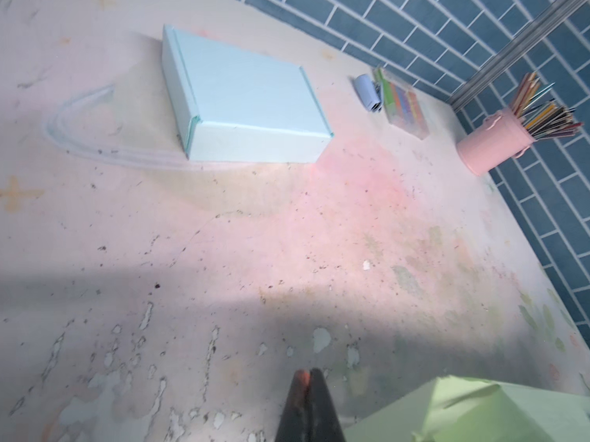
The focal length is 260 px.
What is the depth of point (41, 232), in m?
0.164
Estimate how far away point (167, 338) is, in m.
0.174
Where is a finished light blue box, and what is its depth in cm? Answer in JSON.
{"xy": [247, 109], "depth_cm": 24.2}
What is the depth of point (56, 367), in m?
0.143
